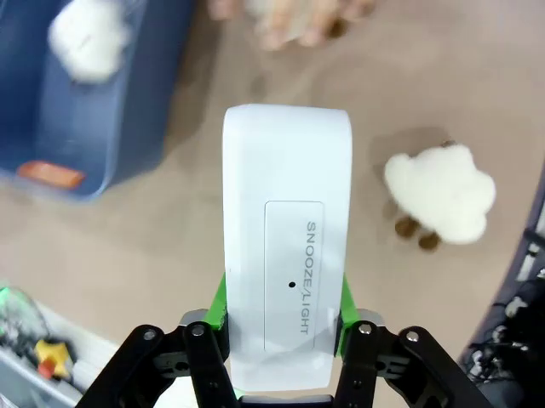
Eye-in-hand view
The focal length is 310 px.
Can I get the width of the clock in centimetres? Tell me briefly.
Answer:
I'd say 4 cm.
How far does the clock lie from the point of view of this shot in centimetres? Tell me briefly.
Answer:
It's roughly 11 cm from the lens.
